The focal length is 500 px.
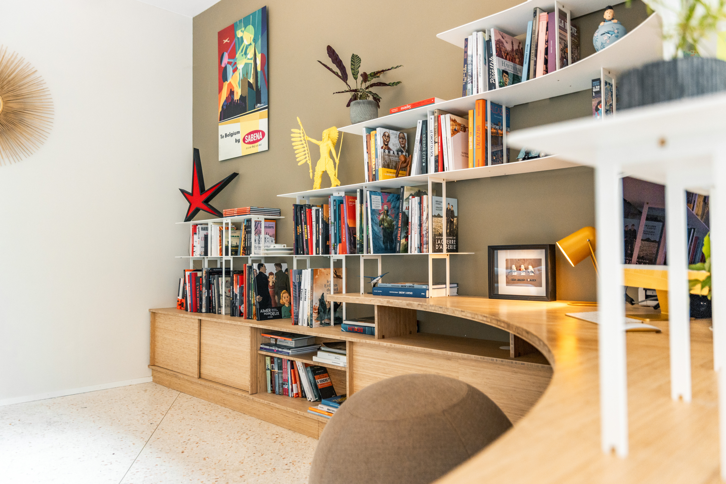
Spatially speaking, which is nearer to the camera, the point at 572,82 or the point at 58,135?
the point at 572,82

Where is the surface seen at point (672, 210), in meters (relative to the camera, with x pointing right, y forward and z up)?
(0.39, 0.63, 0.04)

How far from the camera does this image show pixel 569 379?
0.71m

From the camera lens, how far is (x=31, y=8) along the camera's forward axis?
356 centimetres

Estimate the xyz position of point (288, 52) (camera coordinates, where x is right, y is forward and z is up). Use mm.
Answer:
(-527, 3508, 1344)

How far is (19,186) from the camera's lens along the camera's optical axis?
11.4ft

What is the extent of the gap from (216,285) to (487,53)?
7.90 ft

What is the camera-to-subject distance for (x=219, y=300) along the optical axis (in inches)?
139

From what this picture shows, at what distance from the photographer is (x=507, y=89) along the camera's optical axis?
6.65ft

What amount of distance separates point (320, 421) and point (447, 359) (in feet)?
2.96

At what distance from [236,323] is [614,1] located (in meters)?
2.54

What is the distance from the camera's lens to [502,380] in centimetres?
179

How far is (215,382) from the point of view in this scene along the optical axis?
3250 mm

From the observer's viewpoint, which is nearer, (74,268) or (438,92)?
(438,92)

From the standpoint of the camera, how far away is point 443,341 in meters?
2.26

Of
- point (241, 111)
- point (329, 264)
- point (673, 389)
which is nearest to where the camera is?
point (673, 389)

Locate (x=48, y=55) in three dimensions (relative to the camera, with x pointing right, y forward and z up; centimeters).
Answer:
(-231, 363, 137)

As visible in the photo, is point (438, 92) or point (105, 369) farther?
point (105, 369)

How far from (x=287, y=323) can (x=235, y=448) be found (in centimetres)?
75

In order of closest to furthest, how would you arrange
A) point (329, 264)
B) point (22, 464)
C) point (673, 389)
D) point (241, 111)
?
1. point (673, 389)
2. point (22, 464)
3. point (329, 264)
4. point (241, 111)

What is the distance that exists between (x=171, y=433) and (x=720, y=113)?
291 centimetres

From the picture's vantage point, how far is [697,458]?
1.57 feet

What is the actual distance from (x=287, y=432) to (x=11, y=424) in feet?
5.56
